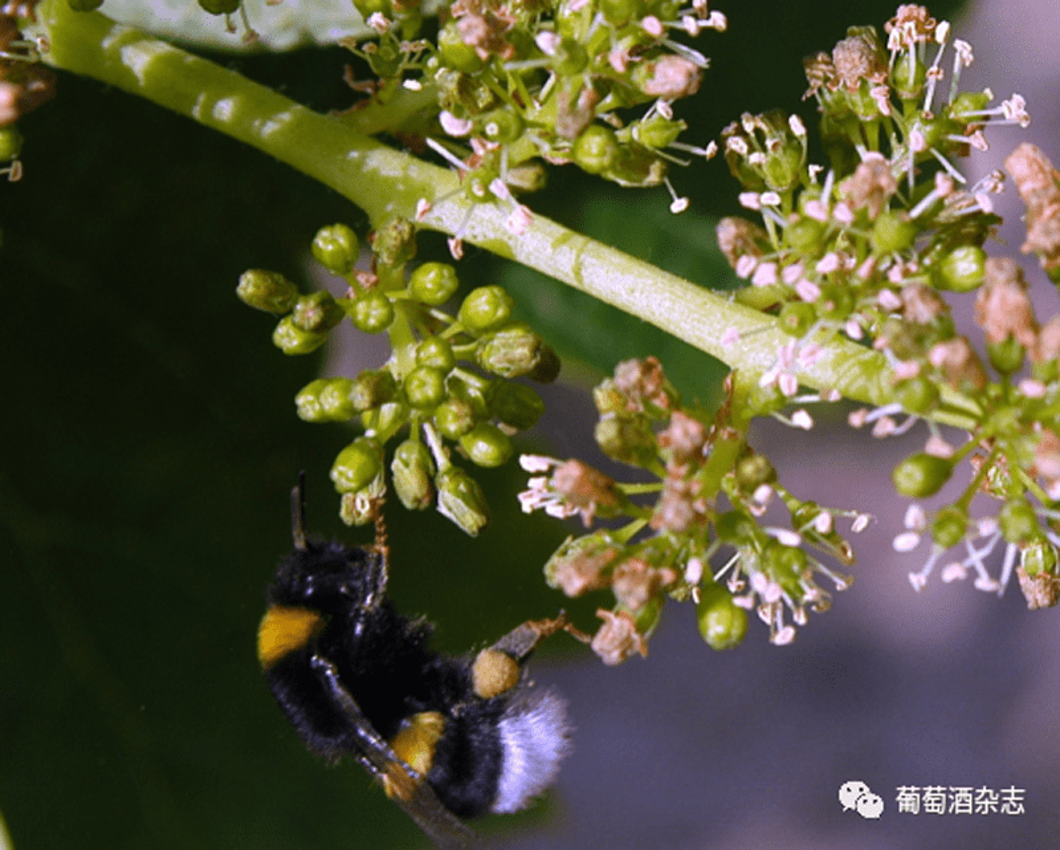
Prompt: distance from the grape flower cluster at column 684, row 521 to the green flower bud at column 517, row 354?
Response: About 1.0 cm, straight-line.

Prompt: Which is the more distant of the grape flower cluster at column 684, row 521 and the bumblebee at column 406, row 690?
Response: Looks like the bumblebee.

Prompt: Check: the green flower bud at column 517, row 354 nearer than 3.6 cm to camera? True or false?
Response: False

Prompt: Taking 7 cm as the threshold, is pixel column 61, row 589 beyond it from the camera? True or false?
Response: True

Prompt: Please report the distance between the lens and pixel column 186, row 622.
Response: Roughly 9.1 cm from the viewpoint.

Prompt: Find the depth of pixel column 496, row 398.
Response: That's 7.6 cm.

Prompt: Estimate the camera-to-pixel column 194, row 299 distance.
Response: Its depth is about 9.0 cm.

